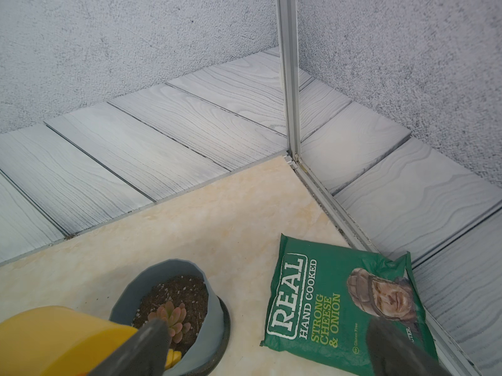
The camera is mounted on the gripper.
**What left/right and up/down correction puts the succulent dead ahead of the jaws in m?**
0.117m left, 0.175m down

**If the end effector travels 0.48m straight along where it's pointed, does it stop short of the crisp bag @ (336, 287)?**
no

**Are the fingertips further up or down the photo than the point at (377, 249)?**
down

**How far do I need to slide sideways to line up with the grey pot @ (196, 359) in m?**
0.088m left

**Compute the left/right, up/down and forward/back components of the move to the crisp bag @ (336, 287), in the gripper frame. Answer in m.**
0.112m right, 0.189m down, 0.191m forward

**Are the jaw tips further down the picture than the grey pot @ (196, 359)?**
no

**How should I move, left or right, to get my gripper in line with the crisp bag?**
right

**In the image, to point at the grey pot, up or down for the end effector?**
down

